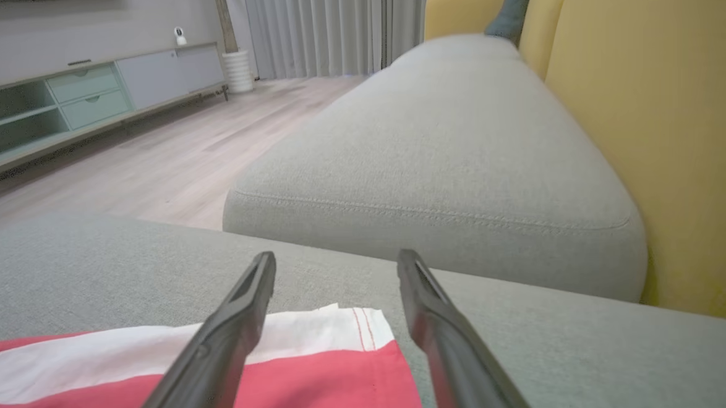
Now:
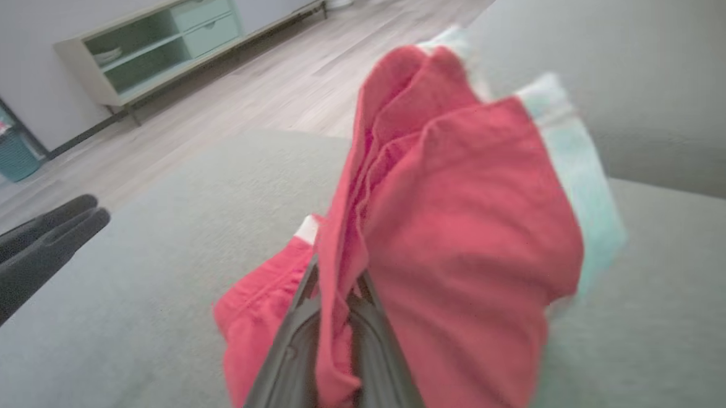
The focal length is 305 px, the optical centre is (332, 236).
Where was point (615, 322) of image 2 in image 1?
out of view
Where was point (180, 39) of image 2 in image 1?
[55, 111]
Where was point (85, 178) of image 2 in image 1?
out of view
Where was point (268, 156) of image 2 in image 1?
[22, 250]
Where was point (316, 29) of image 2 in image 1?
[216, 109]
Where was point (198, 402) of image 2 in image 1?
out of view
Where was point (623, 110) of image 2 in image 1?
[428, 188]
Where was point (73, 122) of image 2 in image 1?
out of view
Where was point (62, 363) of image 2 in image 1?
out of view
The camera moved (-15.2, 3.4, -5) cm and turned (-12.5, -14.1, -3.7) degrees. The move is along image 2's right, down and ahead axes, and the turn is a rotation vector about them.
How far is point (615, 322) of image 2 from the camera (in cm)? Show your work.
Same point in image 1: out of view, so can't triangulate
Depth by eye ≈ 16.7 cm
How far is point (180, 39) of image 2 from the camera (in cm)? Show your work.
Same point in image 1: (55, 111)
Lens distortion: too large to triangulate
Depth by eye ≈ 185.2 cm
